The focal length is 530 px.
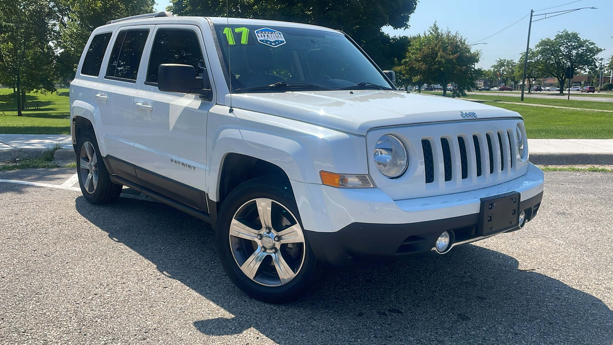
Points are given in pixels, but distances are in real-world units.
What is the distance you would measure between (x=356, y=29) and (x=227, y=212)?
72.5 ft

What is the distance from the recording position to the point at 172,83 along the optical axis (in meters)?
3.76

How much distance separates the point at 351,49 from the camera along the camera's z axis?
4953mm

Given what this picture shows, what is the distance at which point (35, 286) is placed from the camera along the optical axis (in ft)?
12.1

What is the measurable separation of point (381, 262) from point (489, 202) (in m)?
0.74

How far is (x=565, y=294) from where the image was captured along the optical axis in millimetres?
3629

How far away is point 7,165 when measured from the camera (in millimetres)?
8641

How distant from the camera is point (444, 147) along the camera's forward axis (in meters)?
3.26

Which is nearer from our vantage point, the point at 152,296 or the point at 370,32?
the point at 152,296

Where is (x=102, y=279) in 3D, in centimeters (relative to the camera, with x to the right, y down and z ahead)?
(-148, 78, 384)

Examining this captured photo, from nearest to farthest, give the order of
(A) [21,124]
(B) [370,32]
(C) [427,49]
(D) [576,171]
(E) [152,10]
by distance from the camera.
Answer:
(D) [576,171] < (A) [21,124] < (B) [370,32] < (E) [152,10] < (C) [427,49]

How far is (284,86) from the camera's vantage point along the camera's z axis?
4012 mm

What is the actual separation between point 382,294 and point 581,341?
1221 mm

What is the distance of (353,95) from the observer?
390 centimetres

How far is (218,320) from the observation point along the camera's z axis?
321cm

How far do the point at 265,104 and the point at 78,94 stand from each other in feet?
10.8

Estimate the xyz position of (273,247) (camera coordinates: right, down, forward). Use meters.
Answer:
(-0.21, 0.48, 3.41)

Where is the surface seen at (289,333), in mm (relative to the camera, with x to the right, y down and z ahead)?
(-99, 931, 3051)

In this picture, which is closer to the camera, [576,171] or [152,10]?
[576,171]

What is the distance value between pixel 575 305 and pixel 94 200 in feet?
15.9

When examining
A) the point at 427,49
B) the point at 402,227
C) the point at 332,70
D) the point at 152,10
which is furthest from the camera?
the point at 427,49

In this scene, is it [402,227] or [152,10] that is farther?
[152,10]

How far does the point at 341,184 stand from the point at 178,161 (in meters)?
1.73
